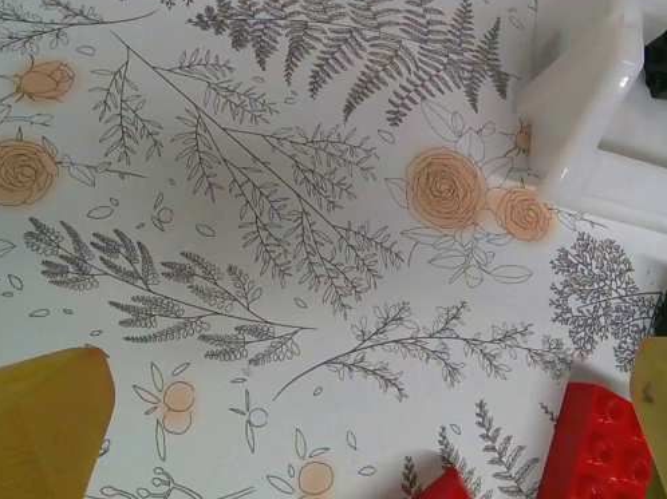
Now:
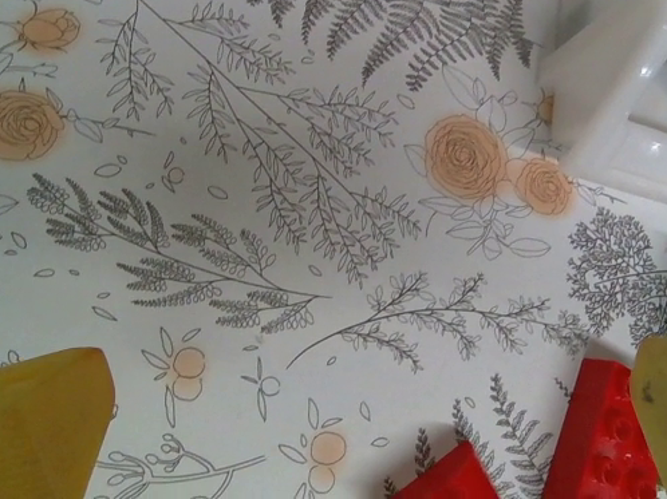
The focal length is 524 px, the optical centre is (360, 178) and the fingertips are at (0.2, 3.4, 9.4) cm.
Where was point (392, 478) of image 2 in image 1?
out of view
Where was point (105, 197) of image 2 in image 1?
[97, 238]
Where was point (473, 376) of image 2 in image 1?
[458, 403]
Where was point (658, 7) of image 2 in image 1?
[617, 43]
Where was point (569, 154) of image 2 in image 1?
[545, 182]
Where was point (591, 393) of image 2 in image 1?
[576, 417]
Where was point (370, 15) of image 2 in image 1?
[350, 55]
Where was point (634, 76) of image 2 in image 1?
[599, 108]
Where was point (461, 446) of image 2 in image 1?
[448, 473]
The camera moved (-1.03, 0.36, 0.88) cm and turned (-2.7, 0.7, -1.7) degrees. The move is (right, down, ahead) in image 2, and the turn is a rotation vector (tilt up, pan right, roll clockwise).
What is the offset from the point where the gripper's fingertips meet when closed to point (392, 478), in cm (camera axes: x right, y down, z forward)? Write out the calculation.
Same point in image 1: out of view, so can't triangulate
Estimated depth ≈ 18.9 cm
Right of the camera = (x - centre x) * depth / focal length = (392 - 360) * 18.9 / 524 = 1.2 cm
Down from the camera = (y - centre y) * depth / focal length = (478 - 178) * 18.9 / 524 = 10.8 cm
Offset = (right, down, depth) - fingertips = (1.2, 10.8, 18.9) - (0.2, 3.4, 9.4) = (1.0, 7.4, 9.5) cm
Between the fingers? no
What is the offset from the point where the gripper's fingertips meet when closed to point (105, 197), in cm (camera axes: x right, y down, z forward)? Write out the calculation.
Same point in image 1: (97, 238)
Lens distortion: small
Without the rotation = (97, 238) rotated by (2.7, -0.7, 1.7) degrees = (89, 205)
Shift in x = 89 - 105 = -16 px
Pixels from centre = 89 - 360 = -271 px
Depth = (focal length * move right - pixels from centre * move ahead) / shift = (524 * (-1.03) - (-271) * 0.88) / (-16) = (-539.72 - (-238.48)) / (-16) = -301.24 / (-16) = 18.8 cm
Right of the camera = (x - centre x) * depth / focal length = (105 - 360) * 18.8 / 524 = -9.1 cm
Down from the camera = (y - centre y) * depth / focal length = (197 - 178) * 18.8 / 524 = 0.7 cm
Offset = (right, down, depth) - fingertips = (-9.1, 0.7, 18.8) - (0.2, 3.4, 9.4) = (-9.3, -2.7, 9.4) cm
Between the fingers? no
